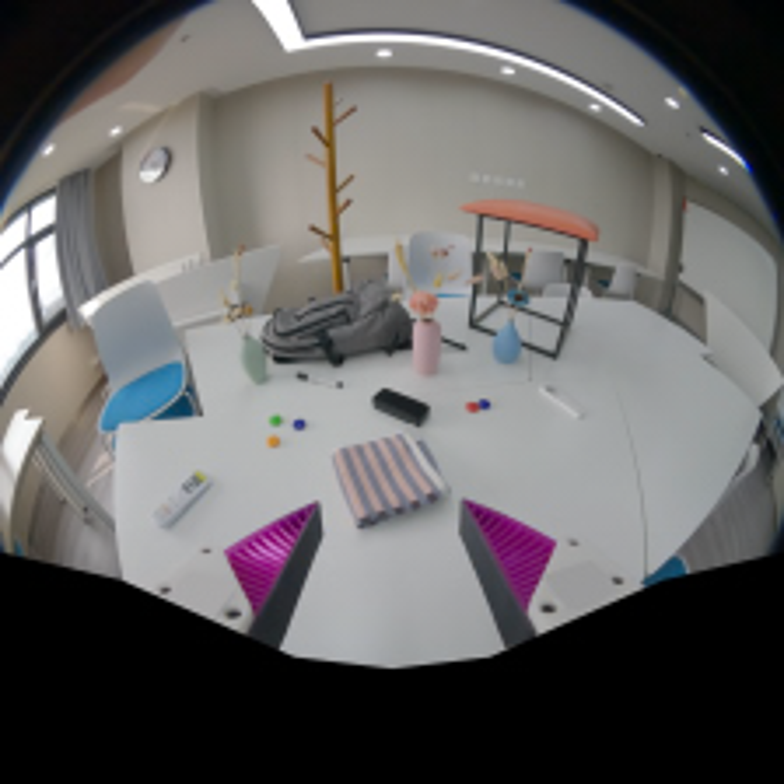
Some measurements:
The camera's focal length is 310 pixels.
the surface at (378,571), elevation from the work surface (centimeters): 0.0
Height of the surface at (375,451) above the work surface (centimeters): 3.1
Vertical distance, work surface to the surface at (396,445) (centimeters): 3.2
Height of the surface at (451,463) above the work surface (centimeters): 0.0
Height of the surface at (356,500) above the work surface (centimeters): 3.6
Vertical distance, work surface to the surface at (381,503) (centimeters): 3.5
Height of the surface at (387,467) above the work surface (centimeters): 3.1
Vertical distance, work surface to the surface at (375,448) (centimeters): 3.0
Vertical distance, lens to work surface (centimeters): 48.4
